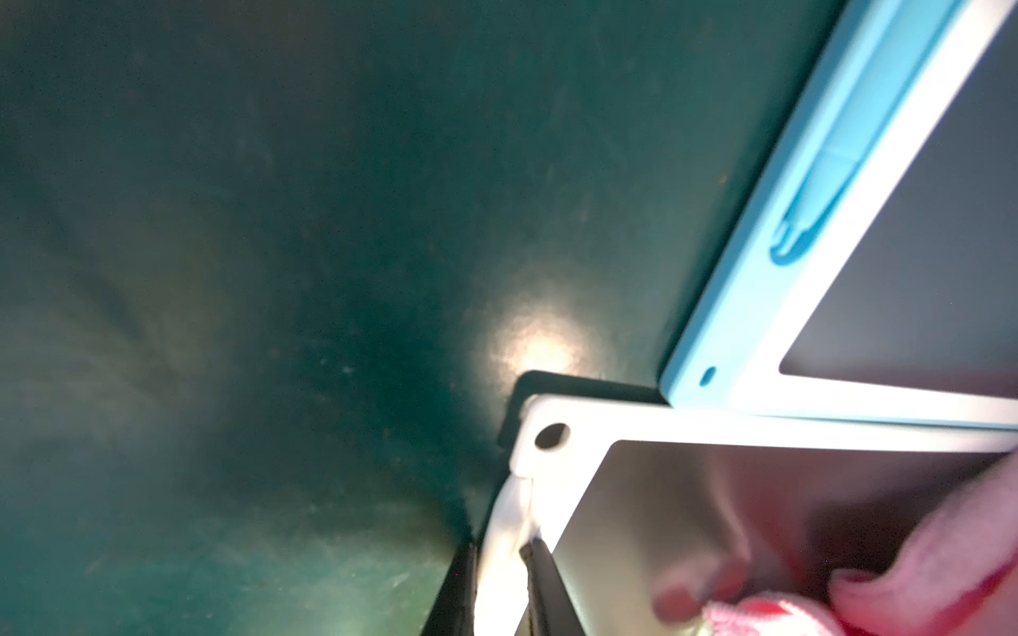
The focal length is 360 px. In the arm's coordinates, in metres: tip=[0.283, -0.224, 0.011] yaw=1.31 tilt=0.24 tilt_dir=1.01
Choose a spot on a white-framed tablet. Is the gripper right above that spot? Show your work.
White-framed tablet: pixel (793, 341)
Spot straight below the gripper: (505, 521)
Offset right in the image: about 0.065 m
Offset up in the image: about 0.047 m
Image right, in the arm's axes = (cos(yaw), sin(yaw)) = (cos(1.31), sin(1.31)) = (0.258, 0.966)
Image up, in the arm's axes = (-sin(yaw), cos(yaw)) = (-0.966, 0.258)
Move = offset right * image right + offset up * image up = 0.065 * (0.258, 0.966) + 0.047 * (-0.966, 0.258) = (-0.029, 0.075) m
Target = tip + move = (0.283, -0.224) + (-0.029, 0.075) = (0.254, -0.149) m
Distance to move = sqrt((-0.029)^2 + 0.075^2) = 0.080 m
Lined up (within 0.02 m)? 0.080 >= 0.02, so no
